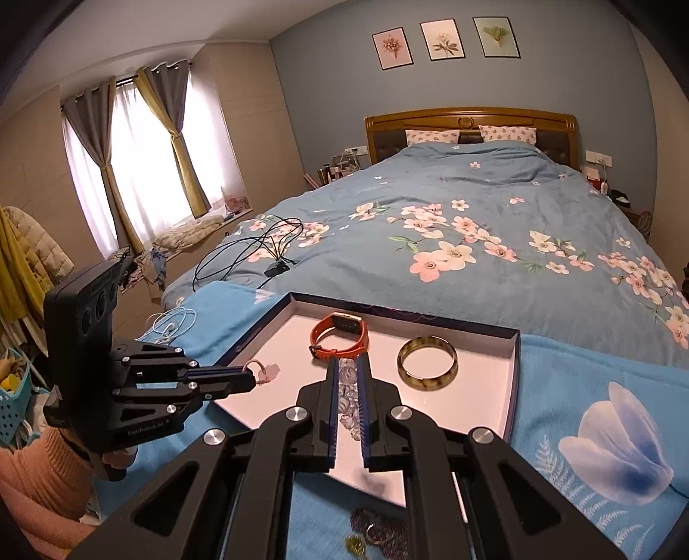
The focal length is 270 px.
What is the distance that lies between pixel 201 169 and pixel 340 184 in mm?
1677

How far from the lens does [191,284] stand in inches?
34.82

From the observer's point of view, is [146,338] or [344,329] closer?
[344,329]

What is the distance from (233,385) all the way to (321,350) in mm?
116

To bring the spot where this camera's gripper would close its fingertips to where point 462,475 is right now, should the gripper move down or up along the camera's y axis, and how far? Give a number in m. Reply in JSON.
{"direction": "down", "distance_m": 0.017}

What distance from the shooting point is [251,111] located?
6.637 ft

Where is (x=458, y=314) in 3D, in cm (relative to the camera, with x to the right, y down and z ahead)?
(18.7, 2.7, 41.2)

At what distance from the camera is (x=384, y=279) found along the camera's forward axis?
50.6 cm

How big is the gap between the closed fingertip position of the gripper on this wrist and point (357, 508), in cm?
12.5

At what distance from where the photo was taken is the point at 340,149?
238.5 centimetres

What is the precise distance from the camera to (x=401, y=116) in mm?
1805

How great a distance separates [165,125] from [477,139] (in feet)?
8.734

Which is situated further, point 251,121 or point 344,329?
point 251,121

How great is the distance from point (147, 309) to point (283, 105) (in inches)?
96.93

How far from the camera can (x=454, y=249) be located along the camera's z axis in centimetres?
52.9

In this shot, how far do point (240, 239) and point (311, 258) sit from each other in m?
0.523

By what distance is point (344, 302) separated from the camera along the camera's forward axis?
0.326 metres

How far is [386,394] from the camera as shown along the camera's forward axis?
93mm

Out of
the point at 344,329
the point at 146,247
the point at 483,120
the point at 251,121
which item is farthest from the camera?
the point at 251,121

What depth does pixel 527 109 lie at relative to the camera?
1.203m

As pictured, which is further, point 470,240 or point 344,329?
point 470,240

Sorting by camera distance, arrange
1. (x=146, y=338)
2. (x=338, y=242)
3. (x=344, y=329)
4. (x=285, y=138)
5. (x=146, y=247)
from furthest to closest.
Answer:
(x=285, y=138) → (x=146, y=247) → (x=338, y=242) → (x=146, y=338) → (x=344, y=329)

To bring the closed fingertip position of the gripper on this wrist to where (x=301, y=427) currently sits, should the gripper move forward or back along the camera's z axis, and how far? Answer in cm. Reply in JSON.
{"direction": "back", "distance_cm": 5.5}

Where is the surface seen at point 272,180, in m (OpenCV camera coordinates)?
(-0.759, -1.219, 2.469)

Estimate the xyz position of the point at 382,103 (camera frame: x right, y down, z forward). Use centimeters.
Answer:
(32.4, -172.1, 186.1)

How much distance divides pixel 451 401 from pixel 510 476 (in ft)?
0.587

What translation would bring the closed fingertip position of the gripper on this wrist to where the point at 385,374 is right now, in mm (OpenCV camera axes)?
(39, 40, 128)
